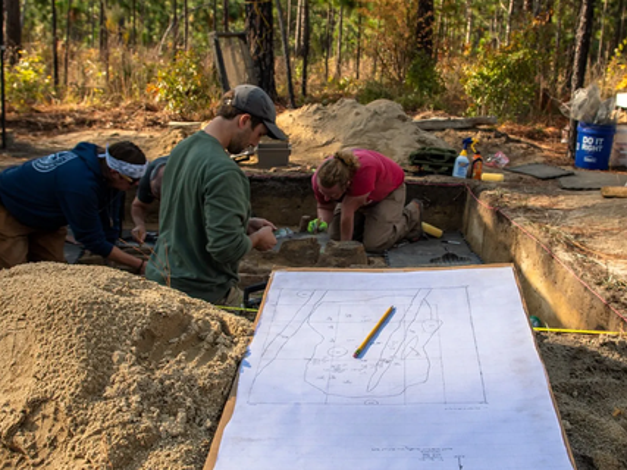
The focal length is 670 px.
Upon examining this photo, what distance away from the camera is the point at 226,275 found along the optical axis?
364 centimetres

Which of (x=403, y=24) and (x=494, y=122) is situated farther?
(x=403, y=24)

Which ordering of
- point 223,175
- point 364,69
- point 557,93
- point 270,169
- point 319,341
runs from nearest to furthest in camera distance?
point 319,341 → point 223,175 → point 270,169 → point 557,93 → point 364,69

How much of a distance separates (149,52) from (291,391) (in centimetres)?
1593

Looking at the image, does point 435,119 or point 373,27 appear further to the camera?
point 373,27

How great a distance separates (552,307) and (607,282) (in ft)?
2.45

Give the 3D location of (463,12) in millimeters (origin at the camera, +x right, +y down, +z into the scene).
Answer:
(7713, -11451, 34294)

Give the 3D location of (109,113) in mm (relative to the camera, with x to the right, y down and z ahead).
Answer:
(-4009, -2384, 13411)

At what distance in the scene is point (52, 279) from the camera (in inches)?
85.5

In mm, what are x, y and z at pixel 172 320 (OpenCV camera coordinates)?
(-438, 267, 2113)

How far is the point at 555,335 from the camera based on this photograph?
10.0 feet

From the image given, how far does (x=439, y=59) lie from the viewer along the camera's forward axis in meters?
16.9

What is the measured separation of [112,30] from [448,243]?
29.9 meters

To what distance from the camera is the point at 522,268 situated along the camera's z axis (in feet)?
19.8

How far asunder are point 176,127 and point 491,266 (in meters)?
9.16

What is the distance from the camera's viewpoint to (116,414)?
1.75 metres

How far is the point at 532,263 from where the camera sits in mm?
5737

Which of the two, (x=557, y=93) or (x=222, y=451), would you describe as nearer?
(x=222, y=451)

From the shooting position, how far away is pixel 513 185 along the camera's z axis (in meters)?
8.30

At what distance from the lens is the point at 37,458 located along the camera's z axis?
171cm

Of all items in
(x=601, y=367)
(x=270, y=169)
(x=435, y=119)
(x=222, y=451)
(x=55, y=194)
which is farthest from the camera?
(x=435, y=119)

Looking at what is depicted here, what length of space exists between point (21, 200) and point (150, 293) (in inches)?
122

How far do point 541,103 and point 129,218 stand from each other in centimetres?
916
